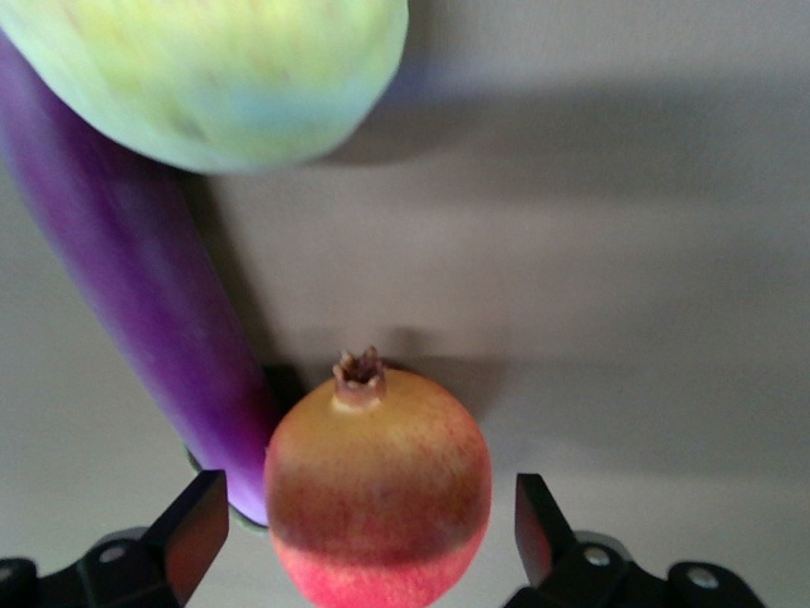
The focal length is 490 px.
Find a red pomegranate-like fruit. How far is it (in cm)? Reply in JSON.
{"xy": [377, 469], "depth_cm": 13.3}
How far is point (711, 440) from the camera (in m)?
0.182
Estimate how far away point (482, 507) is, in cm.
14.8
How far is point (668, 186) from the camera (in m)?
0.143
